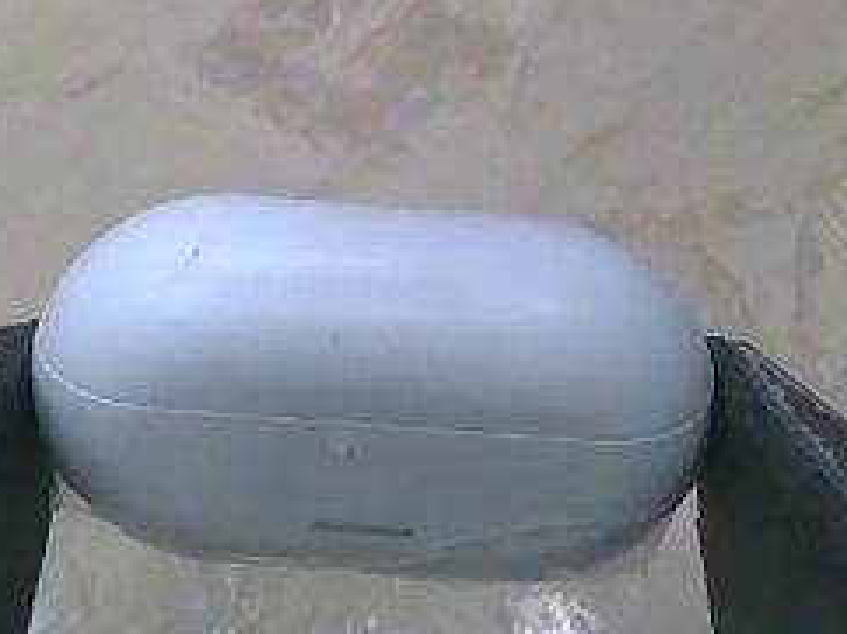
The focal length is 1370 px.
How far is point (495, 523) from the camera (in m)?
0.129
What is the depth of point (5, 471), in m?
0.132
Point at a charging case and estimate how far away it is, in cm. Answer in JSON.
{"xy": [299, 383], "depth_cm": 12.4}
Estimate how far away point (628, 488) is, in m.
0.129
